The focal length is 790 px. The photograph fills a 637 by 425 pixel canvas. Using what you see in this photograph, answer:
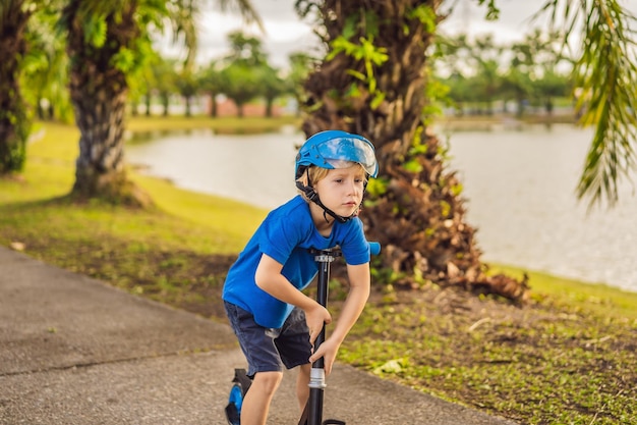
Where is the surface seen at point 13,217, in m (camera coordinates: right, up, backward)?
(-3.81, -0.06, -9.90)

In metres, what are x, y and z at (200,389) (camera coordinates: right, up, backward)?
(-0.60, -0.90, -4.02)

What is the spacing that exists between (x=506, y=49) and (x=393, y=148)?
64846 millimetres

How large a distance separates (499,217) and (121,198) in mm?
6976

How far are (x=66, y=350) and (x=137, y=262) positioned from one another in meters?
2.86

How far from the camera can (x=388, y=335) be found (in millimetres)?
5148

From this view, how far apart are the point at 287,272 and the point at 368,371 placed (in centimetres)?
165

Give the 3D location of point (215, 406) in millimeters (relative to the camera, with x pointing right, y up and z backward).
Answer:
(-497, -931, -3812)

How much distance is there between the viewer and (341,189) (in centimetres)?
279

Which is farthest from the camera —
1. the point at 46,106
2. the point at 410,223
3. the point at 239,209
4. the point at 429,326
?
the point at 46,106

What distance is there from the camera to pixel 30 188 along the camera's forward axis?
13.8 m

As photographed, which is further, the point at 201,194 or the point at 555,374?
the point at 201,194

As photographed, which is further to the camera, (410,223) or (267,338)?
(410,223)

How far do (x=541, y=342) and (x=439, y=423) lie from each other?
1.50m

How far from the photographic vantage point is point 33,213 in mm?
10242

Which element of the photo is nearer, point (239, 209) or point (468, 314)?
point (468, 314)

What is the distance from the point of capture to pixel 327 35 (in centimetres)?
665

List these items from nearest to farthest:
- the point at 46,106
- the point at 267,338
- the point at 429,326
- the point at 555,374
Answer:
the point at 267,338 → the point at 555,374 → the point at 429,326 → the point at 46,106

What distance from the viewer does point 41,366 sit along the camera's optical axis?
14.0 ft

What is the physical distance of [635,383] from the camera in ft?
13.4

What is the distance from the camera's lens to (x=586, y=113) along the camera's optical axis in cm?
621

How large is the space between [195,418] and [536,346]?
222 cm

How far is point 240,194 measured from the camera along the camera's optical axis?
18.8 meters
